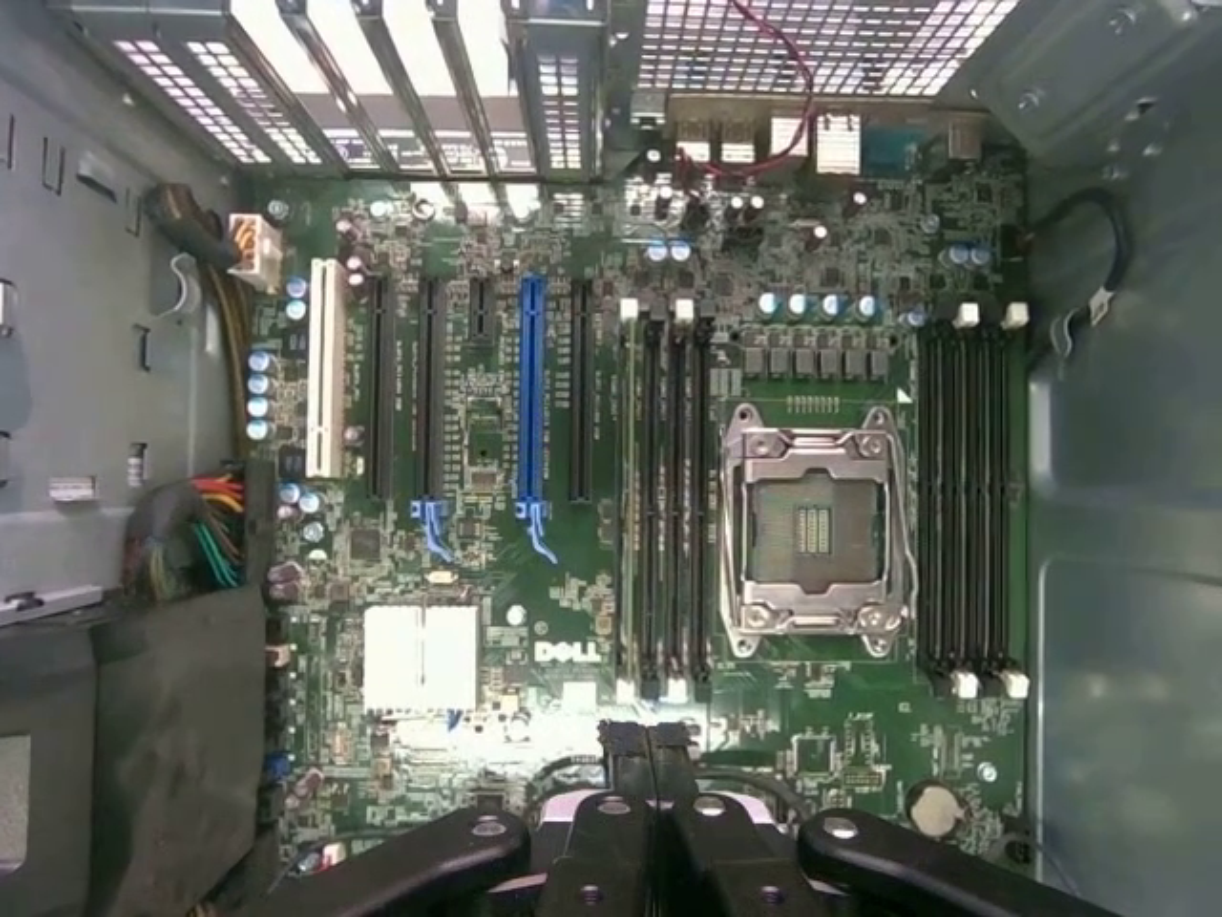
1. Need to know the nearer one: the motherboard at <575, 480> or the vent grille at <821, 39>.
vent grille
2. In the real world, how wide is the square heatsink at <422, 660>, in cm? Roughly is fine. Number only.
5
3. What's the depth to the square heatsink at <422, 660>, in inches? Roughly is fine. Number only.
12
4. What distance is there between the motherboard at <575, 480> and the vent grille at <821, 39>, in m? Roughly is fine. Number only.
0.18
